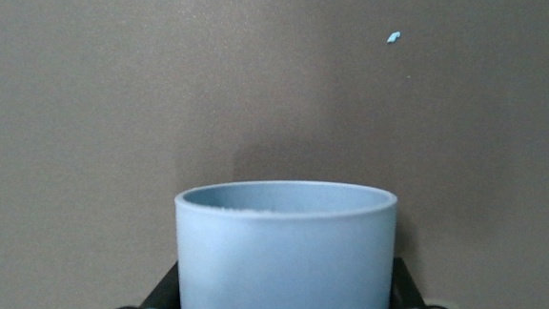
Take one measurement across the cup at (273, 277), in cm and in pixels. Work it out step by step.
Real size ≈ 7.0 cm
Opposite edges: (179, 277), (390, 277)
Size in the image = 390 - 179 = 211 px
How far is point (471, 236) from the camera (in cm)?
16.9
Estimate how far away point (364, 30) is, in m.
0.180
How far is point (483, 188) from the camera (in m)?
0.171
